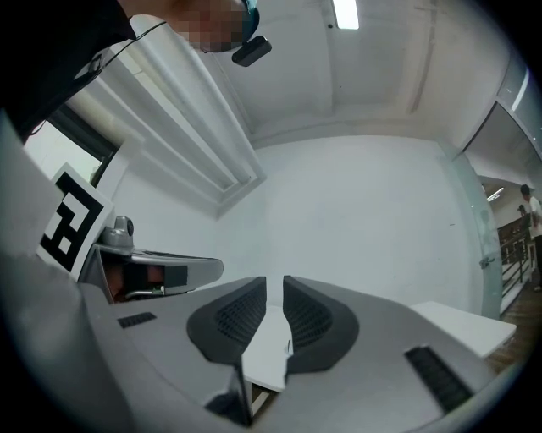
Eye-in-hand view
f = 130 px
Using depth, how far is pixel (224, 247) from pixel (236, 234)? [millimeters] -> 161 mm.
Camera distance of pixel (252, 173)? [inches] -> 47.8 in.
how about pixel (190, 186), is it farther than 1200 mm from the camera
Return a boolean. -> False
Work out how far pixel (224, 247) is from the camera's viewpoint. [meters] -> 1.080 m.
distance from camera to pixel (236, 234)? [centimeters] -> 108.4 cm.
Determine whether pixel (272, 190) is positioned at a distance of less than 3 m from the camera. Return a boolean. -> True
